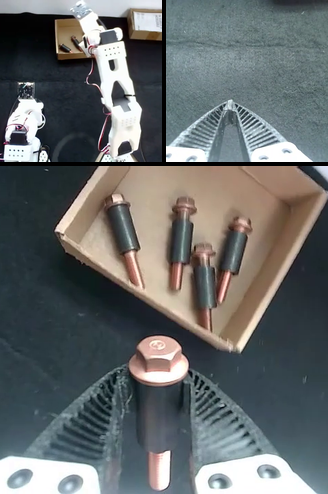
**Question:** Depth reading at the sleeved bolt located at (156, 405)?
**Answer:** 11.8 cm

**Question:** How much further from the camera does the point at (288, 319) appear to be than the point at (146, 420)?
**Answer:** 17.6 cm

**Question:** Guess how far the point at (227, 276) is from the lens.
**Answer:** 28.1 cm

